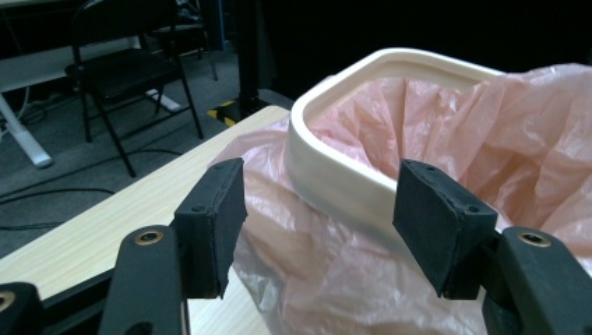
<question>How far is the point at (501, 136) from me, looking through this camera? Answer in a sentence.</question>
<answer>The point at (501, 136) sits about 21 centimeters away.</answer>
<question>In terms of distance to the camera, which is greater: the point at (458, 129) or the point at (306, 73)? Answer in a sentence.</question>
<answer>The point at (306, 73) is the farther one.</answer>
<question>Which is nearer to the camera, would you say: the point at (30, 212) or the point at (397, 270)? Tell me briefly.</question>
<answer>Should be the point at (397, 270).</answer>
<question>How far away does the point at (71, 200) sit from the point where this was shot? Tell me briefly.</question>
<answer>Somewhere near 134 centimeters.</answer>
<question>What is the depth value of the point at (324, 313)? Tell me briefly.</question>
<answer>About 14 centimeters from the camera.</answer>
